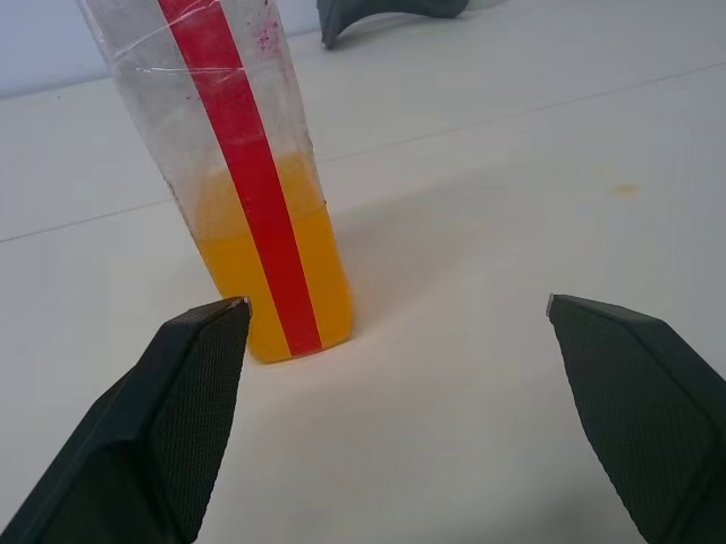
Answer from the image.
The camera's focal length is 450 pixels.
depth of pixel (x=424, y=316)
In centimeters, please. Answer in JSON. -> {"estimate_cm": 17.3}
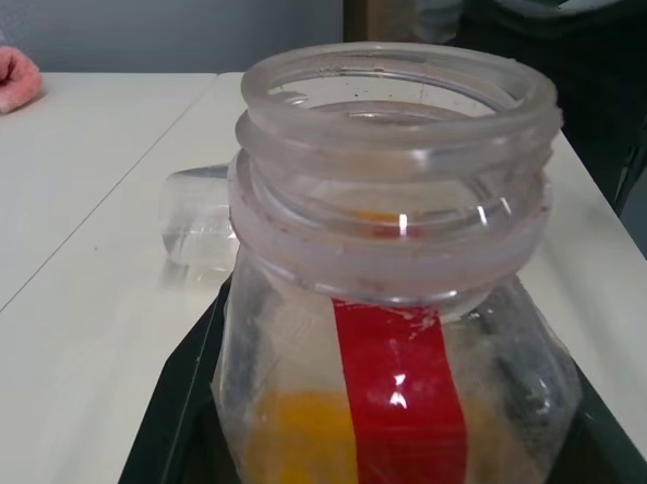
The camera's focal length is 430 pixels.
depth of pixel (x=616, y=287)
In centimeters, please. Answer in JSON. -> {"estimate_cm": 25.6}
